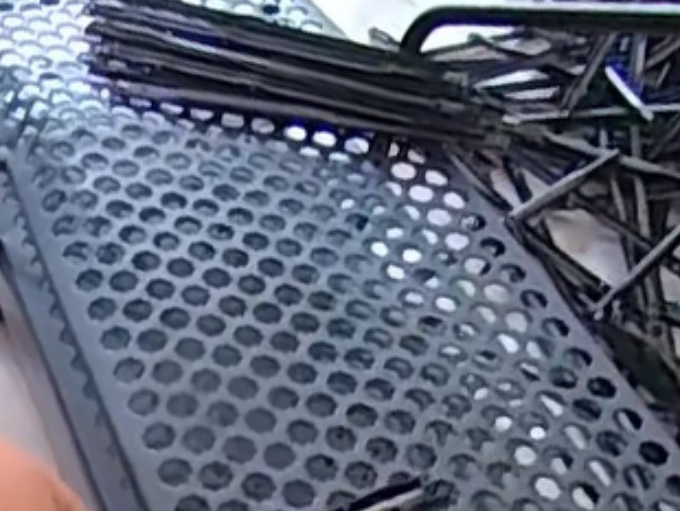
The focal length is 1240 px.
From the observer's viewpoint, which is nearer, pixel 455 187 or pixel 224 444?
pixel 224 444

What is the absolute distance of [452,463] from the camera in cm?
32.8

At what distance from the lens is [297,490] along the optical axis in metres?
0.31

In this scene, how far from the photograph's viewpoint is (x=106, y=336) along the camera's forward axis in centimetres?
34.3

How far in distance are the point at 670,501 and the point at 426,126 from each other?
0.15 m

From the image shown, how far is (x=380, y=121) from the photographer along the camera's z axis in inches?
16.54

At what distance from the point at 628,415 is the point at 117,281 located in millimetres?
150

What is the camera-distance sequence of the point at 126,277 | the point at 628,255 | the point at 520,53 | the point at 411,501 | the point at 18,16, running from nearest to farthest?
the point at 411,501 < the point at 126,277 < the point at 18,16 < the point at 628,255 < the point at 520,53

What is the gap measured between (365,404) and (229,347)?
0.04 meters

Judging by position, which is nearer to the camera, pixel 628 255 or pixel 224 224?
pixel 224 224

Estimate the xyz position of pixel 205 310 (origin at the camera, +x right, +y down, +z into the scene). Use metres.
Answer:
(-0.039, 0.016, 0.351)

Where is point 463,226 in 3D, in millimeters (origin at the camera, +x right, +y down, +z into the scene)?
(40, -9, 401)

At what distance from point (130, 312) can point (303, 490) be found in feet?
0.25

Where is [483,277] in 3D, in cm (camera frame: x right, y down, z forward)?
(4.4, 0.7, 38.7)

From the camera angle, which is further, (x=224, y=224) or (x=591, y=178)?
(x=591, y=178)

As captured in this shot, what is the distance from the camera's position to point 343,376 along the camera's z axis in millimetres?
343

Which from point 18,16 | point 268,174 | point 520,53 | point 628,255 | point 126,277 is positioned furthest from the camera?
point 520,53

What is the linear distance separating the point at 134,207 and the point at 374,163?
8.6cm

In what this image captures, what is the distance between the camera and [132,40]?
43.8 centimetres

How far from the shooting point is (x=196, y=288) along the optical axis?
355mm

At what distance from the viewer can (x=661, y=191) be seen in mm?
534

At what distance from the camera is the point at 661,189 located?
0.53 metres

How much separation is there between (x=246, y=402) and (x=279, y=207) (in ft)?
0.26
